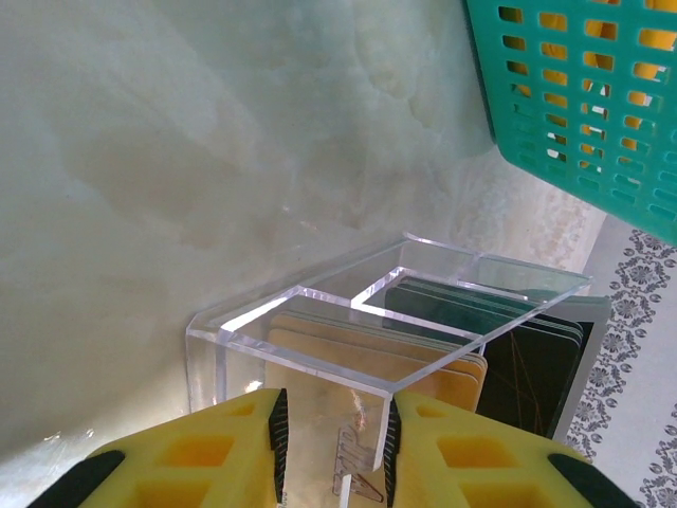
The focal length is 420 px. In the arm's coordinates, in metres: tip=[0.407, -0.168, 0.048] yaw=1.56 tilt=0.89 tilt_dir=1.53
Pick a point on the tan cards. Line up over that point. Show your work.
Tan cards: at (421, 362)
Spot straight below the gripper: (335, 409)
Offset right in the picture ≈ 0.018 m
Offset up in the picture ≈ 0.007 m
Picture right, in the arm's axes = (cos(yaw), sin(yaw)) = (cos(1.56), sin(1.56)) = (0.011, 1.000)
Picture up, in the arm's axes = (-sin(yaw), cos(yaw)) = (-1.000, 0.011)
Move = offset right * picture right + offset up * picture up = 0.018 * (0.011, 1.000) + 0.007 * (-1.000, 0.011) = (-0.007, 0.018) m
Target = tip + move = (0.407, -0.168) + (-0.007, 0.018) = (0.400, -0.150) m
Distance to move = sqrt((-0.007)^2 + 0.018^2) = 0.019 m
Already lined up (within 0.02 m)? 0.019 < 0.02, so yes
